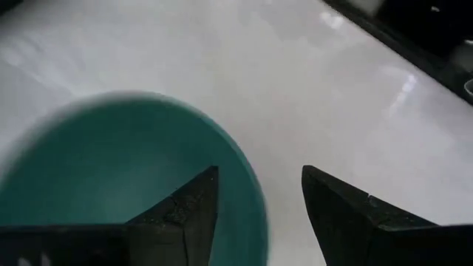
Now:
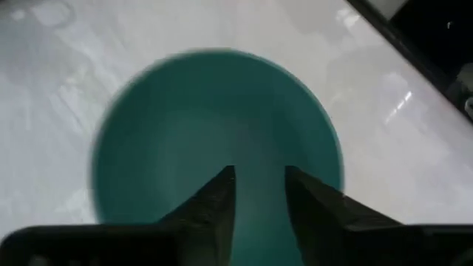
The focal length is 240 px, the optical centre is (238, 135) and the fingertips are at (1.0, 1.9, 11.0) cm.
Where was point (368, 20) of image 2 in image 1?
[352, 20]
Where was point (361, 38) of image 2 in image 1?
[348, 38]
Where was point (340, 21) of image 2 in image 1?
[324, 23]
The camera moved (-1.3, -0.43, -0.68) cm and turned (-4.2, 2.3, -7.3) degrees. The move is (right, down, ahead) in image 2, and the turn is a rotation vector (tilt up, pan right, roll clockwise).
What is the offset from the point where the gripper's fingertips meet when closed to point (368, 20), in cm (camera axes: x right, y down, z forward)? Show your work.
Match in image 1: (352, 20)
Lens distortion: small
Corrected for the turn = (352, 20) rotated by (4.2, -2.3, 7.3) degrees = (359, 15)
Parallax in x = 359 - 368 = -9 px, too small to triangulate
Estimated depth ~ 27.1 cm
Right of the camera ~ 14.9 cm
Down from the camera ~ -13.2 cm
Offset = (right, down, depth) - fingertips = (14.9, -13.2, 27.1) - (1.0, 1.9, 11.0) = (13.9, -15.1, 16.1) cm
Between the fingers? no
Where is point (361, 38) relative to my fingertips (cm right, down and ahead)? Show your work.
Match in image 1: (348, 38)
Lens distortion: small
Corrected for the turn = (348, 38) rotated by (4.2, -2.3, 7.3) degrees = (352, 34)
Parallax in x = 352 - 361 = -9 px, too small to triangulate
Estimated depth ~ 26.9 cm
Right of the camera = (x - centre x) * depth / focal length = (361 - 238) * 26.9 / 240 = 13.8 cm
Down from the camera = (y - centre y) * depth / focal length = (38 - 135) * 26.9 / 240 = -10.9 cm
Offset = (right, down, depth) - fingertips = (13.8, -10.9, 26.9) - (1.0, 1.9, 11.0) = (12.8, -12.8, 15.9) cm
Between the fingers? no
